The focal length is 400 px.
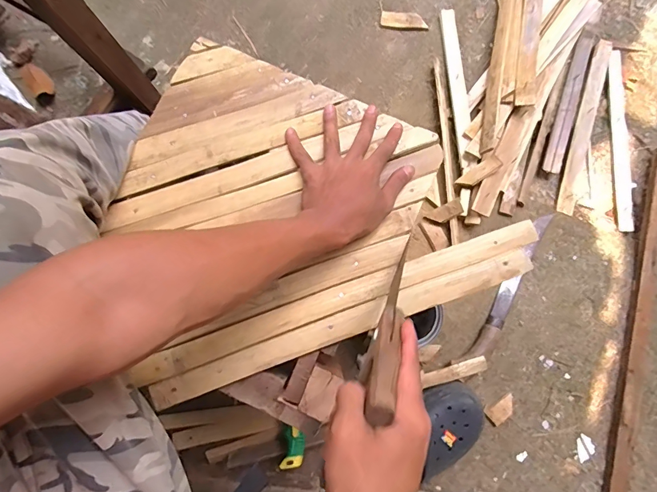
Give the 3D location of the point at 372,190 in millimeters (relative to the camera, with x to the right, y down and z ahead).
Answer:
(48, -61, 445)

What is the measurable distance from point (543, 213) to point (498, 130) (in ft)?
0.606

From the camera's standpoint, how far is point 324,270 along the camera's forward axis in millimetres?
467

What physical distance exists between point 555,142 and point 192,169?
718 mm

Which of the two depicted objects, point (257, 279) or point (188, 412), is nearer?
point (257, 279)

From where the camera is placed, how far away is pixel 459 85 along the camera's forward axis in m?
0.806

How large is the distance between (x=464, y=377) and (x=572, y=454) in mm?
231

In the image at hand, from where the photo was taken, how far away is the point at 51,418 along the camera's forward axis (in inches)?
11.53

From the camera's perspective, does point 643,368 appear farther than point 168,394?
Yes

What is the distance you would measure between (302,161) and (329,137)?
4.6 centimetres

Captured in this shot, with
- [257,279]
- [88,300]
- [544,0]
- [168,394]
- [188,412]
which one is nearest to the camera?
[88,300]

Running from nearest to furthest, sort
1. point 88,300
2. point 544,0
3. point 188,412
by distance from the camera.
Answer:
point 88,300 < point 188,412 < point 544,0

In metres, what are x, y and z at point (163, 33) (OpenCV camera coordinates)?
(-0.350, -0.451, 0.856)

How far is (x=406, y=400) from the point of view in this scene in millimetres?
289

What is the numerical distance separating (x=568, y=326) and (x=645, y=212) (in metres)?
0.269

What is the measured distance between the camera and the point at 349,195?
1.442 feet

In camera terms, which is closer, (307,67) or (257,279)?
(257,279)

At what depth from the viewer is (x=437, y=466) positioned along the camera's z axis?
0.641m

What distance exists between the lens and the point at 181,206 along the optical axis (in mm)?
476

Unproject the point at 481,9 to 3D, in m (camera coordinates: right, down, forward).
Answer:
(0.325, -0.504, 0.859)

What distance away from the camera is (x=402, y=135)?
1.613ft

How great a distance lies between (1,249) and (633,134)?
1.035 m

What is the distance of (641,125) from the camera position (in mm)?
828
